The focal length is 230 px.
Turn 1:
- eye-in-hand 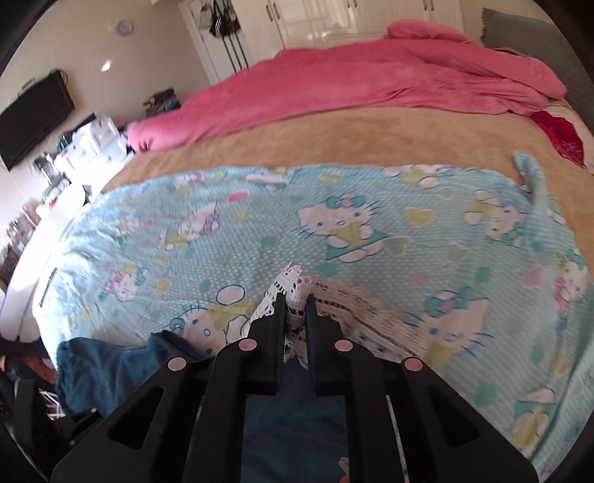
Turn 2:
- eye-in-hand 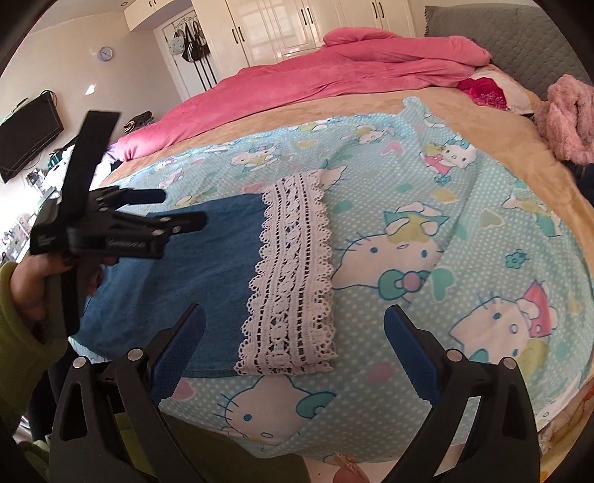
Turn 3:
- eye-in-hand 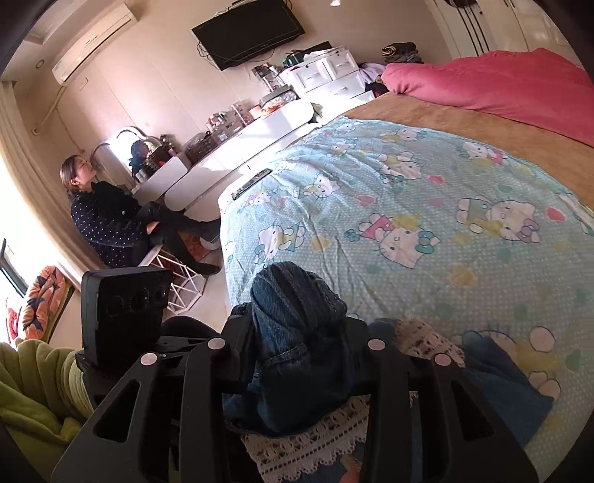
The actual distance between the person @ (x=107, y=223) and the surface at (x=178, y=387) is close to 117.7 centimetres.
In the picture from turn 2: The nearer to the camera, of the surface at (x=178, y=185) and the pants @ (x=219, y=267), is the pants @ (x=219, y=267).
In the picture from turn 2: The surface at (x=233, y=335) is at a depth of 15.9 centimetres.
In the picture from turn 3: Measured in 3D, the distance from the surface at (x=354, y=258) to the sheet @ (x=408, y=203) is 12.4 centimetres.
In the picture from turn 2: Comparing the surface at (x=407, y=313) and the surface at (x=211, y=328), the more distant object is the surface at (x=211, y=328).
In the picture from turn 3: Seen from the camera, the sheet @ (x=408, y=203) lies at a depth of 31.5 centimetres.
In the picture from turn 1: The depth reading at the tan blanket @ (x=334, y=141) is 40.8 centimetres.
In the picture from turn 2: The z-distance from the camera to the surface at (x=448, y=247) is 15.5 centimetres.
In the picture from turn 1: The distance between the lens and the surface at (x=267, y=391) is 6.1 centimetres.
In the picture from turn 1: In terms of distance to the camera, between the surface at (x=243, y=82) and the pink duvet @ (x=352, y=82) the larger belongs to the surface at (x=243, y=82).
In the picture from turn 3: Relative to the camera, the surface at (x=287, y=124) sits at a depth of 138.9 centimetres.
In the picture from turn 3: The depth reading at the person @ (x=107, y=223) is 83.4 centimetres.
